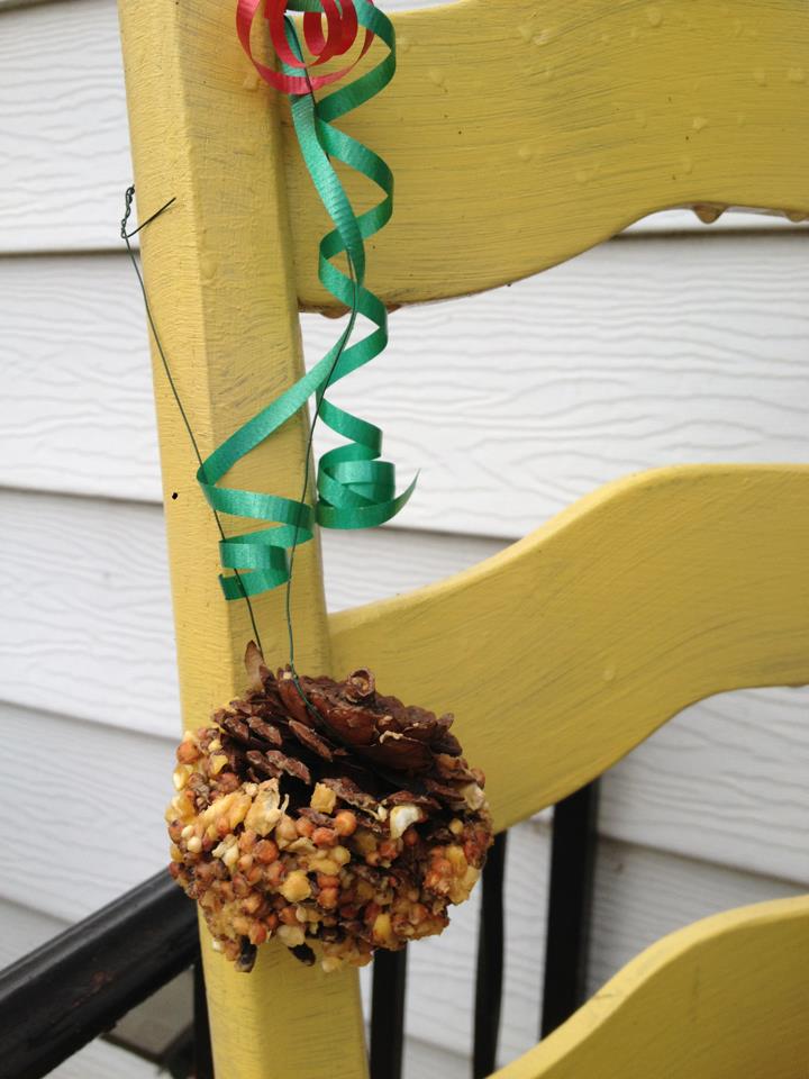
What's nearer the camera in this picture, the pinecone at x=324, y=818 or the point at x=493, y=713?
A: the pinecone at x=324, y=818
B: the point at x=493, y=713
A
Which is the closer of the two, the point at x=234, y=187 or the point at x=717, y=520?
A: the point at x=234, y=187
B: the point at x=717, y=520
A
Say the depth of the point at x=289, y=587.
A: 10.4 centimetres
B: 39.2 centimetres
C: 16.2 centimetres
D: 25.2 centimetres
B
